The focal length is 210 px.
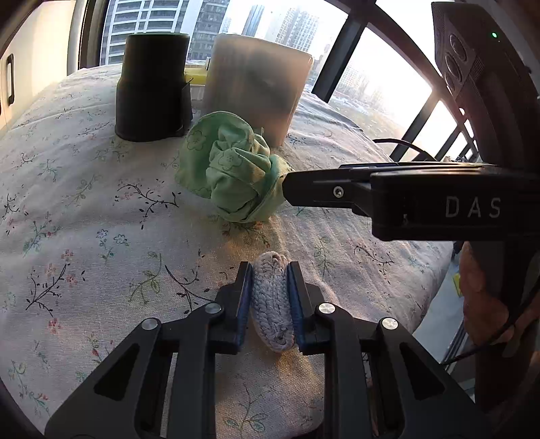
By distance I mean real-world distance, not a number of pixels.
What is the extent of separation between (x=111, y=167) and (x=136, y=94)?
0.07m

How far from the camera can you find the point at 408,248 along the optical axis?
0.691ft

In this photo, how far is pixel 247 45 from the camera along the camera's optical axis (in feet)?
0.48

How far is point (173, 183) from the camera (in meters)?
0.16

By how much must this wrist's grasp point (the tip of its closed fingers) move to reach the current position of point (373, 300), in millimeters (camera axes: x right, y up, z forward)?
(86, -34, 14)

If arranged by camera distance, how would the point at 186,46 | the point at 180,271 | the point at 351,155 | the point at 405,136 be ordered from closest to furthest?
the point at 180,271 → the point at 186,46 → the point at 351,155 → the point at 405,136

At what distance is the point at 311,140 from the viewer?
0.982ft

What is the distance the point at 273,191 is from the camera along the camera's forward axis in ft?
0.41

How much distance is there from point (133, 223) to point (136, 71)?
0.472 ft

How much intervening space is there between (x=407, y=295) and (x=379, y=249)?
0.188 feet

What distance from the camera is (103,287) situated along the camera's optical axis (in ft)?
0.29

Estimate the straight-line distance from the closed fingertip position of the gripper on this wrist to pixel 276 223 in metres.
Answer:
0.05

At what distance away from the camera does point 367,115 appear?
122.8 cm

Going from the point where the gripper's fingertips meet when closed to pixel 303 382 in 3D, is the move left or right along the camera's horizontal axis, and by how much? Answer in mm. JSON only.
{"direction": "right", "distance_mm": 20}

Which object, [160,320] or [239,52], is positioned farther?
[239,52]

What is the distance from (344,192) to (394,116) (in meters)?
1.71

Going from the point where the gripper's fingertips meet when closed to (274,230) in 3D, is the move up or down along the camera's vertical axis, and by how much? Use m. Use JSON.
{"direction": "up", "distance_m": 0.023}

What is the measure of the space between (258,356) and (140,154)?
194 millimetres

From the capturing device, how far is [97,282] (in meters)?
0.09

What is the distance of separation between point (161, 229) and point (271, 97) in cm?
17.0

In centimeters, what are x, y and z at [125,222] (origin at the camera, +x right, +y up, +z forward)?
(-10.0, -0.4, 12.2)

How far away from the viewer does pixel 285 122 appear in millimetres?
233

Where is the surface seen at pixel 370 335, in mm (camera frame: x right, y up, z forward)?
(39, -45, 63)

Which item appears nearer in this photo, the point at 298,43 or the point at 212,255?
the point at 212,255

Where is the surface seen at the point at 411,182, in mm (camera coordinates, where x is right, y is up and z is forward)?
(41, 10, 50)

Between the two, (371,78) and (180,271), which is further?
(371,78)

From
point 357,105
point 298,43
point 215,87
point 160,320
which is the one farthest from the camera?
point 357,105
